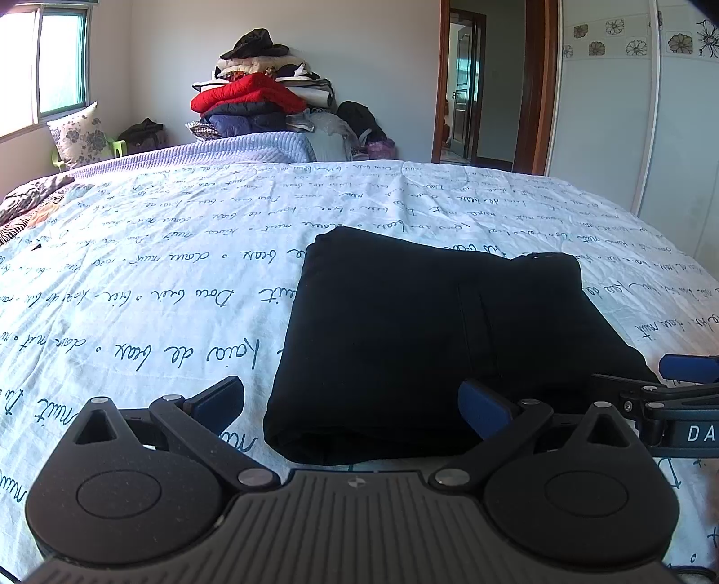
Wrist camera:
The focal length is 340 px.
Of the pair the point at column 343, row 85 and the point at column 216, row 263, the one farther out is the point at column 343, row 85.
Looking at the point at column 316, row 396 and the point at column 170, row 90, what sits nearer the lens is the point at column 316, row 396.
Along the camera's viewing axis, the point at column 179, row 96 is 2.1m out.
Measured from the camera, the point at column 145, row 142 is 2.1m away.
